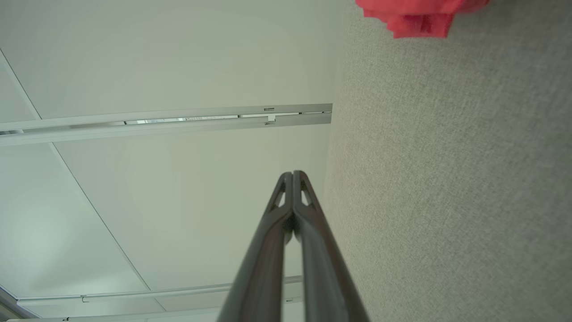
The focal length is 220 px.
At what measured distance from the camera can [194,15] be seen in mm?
604

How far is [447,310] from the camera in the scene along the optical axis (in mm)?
161

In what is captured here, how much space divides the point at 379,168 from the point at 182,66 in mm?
660

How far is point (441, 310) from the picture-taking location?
165 mm

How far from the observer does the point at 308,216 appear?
7.6cm

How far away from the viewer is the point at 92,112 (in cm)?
69.7

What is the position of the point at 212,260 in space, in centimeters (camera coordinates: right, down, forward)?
(-37.0, 51.9, 113.6)

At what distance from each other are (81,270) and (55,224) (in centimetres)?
32.9

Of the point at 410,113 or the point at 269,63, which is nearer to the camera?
the point at 410,113

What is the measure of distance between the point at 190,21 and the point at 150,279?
1271 millimetres

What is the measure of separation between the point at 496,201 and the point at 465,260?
0.049 m

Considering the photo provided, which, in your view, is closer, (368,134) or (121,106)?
(368,134)

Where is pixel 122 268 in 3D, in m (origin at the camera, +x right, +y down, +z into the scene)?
(-0.830, 0.559, 1.110)

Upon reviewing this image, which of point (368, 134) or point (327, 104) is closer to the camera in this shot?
point (368, 134)

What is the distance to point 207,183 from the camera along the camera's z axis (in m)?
0.886

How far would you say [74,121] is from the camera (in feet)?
2.324

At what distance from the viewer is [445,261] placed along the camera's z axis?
0.523 feet
